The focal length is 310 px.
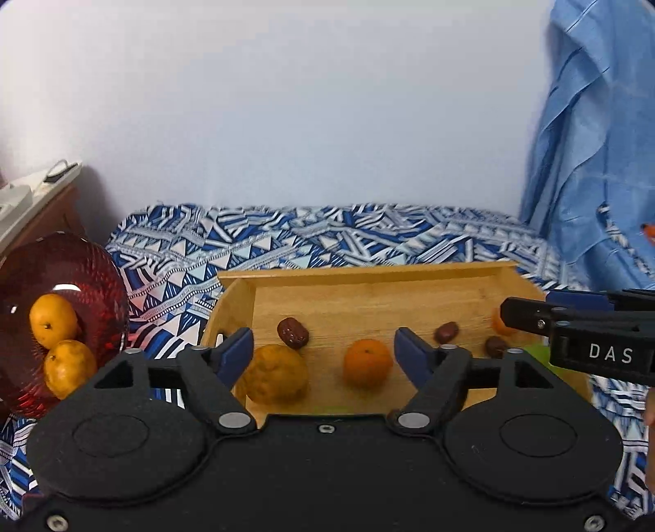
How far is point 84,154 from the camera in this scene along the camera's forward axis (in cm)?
43.7

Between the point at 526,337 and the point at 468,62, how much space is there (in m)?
0.464

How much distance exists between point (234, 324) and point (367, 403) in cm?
14.3

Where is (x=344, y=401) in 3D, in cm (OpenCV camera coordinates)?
(1.6, 12.1, 23.6)

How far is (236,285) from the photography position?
12.36 inches

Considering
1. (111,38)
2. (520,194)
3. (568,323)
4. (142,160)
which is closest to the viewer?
(568,323)

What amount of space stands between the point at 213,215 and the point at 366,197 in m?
0.288

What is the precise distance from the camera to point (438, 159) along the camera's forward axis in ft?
1.787

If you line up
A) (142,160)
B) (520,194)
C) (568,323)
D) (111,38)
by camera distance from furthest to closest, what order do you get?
1. (520,194)
2. (142,160)
3. (111,38)
4. (568,323)

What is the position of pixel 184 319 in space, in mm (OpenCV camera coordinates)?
(-158, 71, 312)

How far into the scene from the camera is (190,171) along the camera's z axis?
506mm

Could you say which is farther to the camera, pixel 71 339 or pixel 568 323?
pixel 71 339

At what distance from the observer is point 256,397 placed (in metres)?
0.213

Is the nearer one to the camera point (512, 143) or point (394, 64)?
point (394, 64)

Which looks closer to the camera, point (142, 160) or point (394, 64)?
point (394, 64)

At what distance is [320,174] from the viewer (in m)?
0.543

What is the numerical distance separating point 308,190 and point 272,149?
0.106 metres

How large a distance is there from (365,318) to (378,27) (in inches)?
17.32

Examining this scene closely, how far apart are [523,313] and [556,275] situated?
0.346m

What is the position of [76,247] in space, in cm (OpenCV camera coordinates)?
(-29.2, -1.1, 27.0)

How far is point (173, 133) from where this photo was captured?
1.497ft

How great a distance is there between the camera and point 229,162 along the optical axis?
0.505m

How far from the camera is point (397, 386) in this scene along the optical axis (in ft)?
0.806
